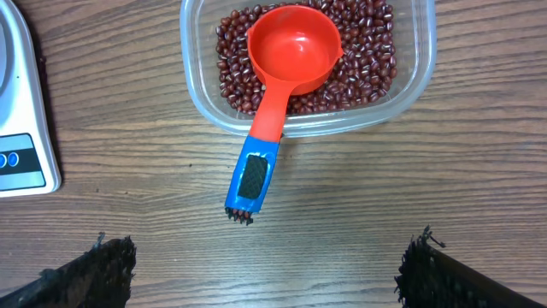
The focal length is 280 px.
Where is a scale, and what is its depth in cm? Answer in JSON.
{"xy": [29, 170], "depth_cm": 27.5}
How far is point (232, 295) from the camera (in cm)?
27.6
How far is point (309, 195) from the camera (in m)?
0.256
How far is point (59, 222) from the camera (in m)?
0.296
